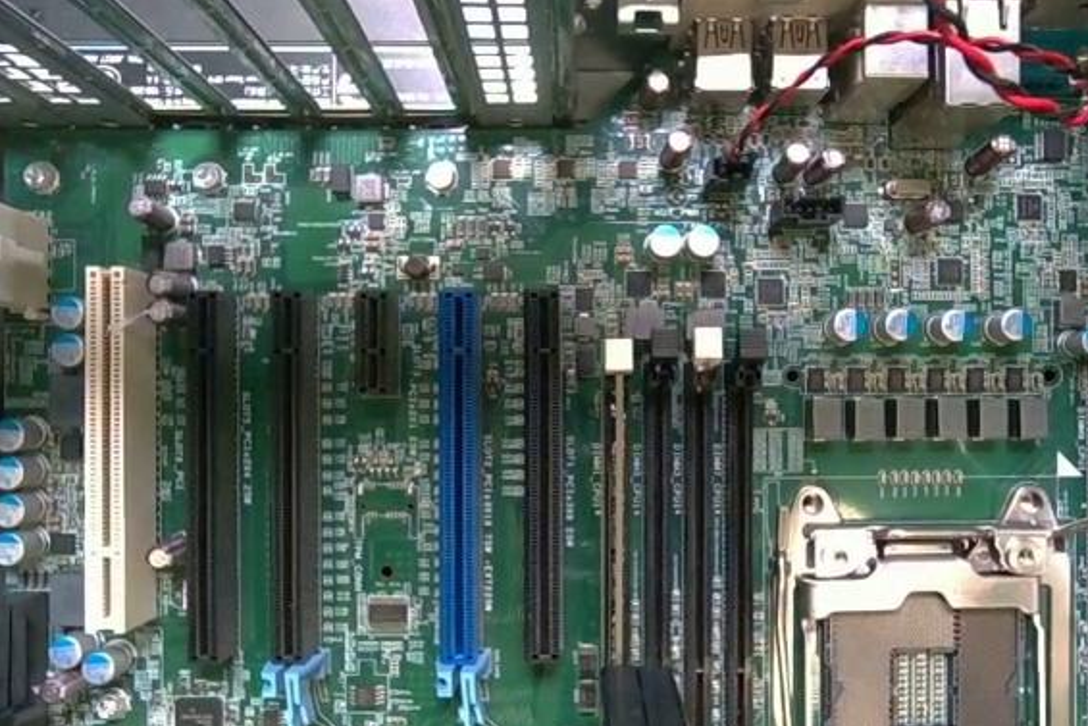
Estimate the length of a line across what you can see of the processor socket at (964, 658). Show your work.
Physical size ~ 7.0 cm
Edges: (802, 660), (1071, 658)
Size in pixels = sqrt((1071 - 802)**2 + (660 - 658)**2) = 269 px
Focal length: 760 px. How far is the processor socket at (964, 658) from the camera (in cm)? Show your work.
Distance from the camera = focal length * physical size / size in pixels = 760 * 7.0 / 269 = 19.8 cm
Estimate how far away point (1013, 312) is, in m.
0.187
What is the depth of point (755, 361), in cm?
17.7
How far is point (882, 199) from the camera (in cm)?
19.3
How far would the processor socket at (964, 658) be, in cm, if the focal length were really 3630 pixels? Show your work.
Distance from the camera = focal length * physical size / size in pixels = 3630 * 7.0 / 269 = 94.5 cm
